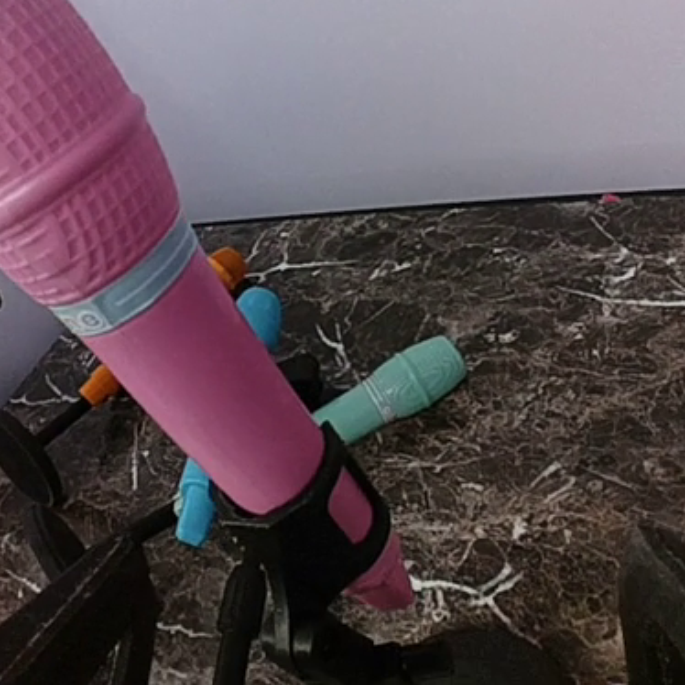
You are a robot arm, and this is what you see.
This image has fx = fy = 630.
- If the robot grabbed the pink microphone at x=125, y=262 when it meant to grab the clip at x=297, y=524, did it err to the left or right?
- Left
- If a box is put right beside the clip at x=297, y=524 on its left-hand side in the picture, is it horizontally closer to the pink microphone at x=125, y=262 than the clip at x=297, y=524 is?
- Yes
